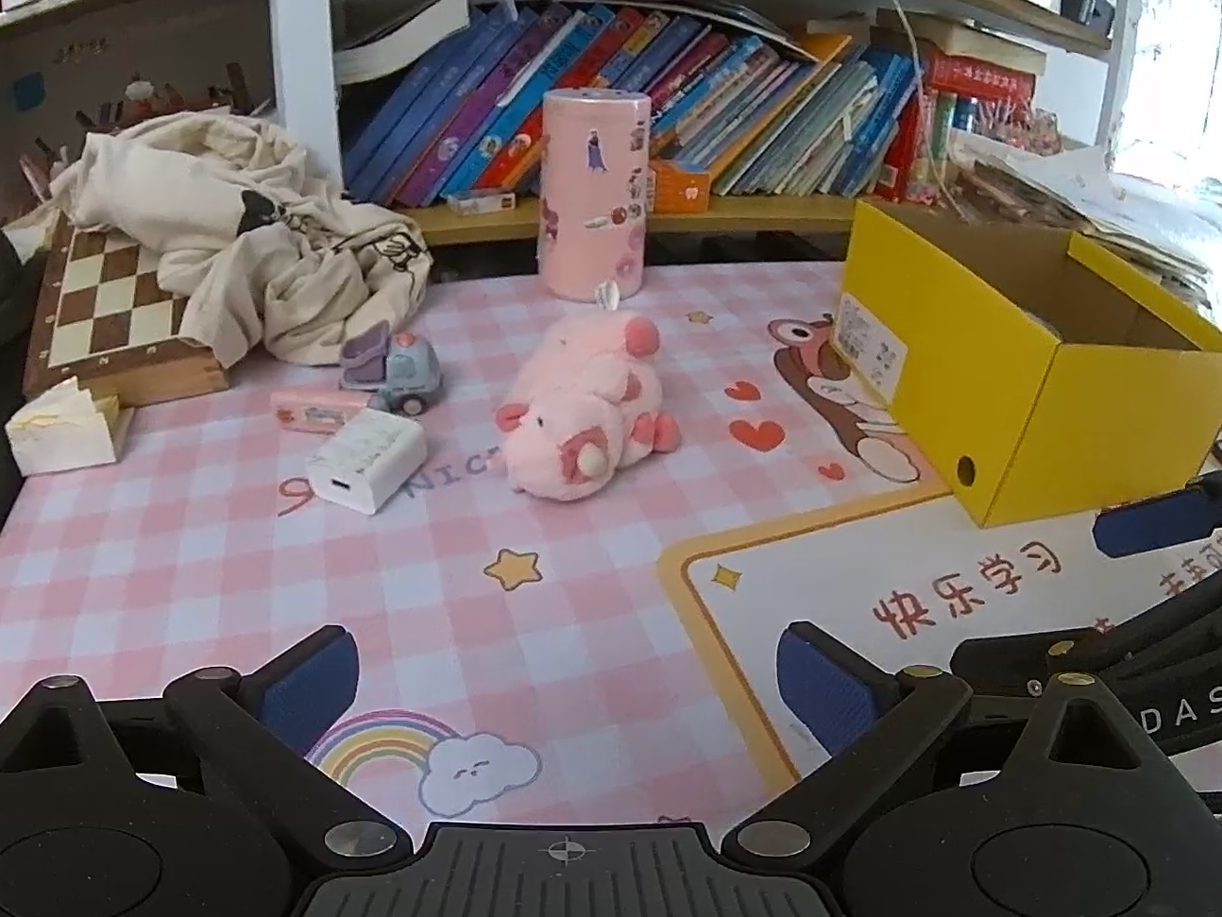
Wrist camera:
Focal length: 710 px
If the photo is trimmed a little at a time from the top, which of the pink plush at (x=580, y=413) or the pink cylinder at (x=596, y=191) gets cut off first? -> the pink cylinder
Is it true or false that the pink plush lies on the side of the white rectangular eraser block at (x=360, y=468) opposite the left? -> true
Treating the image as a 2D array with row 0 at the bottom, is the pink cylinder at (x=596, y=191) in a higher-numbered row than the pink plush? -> yes
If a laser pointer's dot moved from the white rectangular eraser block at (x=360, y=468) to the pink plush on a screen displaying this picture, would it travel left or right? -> right
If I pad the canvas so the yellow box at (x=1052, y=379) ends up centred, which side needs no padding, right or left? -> left
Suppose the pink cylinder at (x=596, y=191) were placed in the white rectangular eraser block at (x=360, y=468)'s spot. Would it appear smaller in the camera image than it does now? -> no
